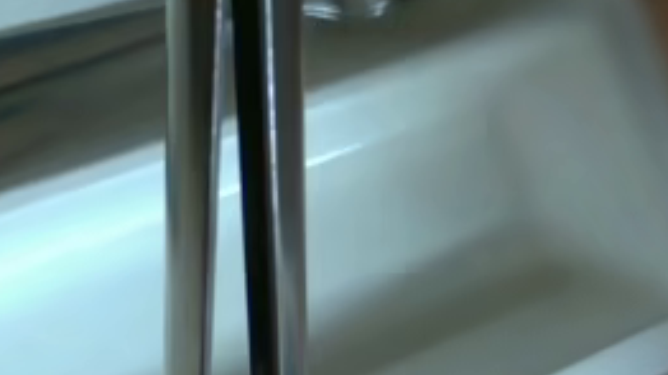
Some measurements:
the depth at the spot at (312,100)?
Close to 28.3cm.
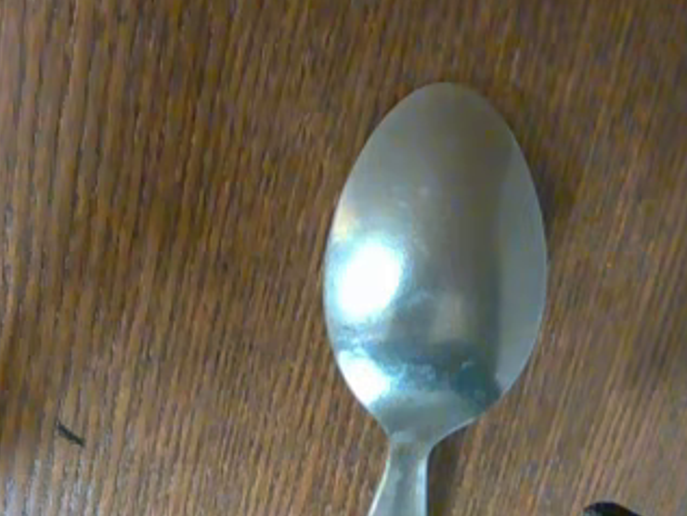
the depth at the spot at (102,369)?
Close to 9.8cm.
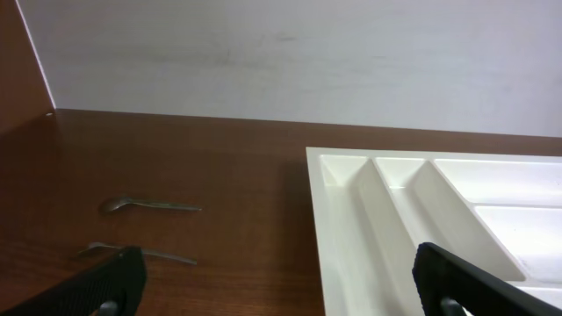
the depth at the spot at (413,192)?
Close to 40.3cm.
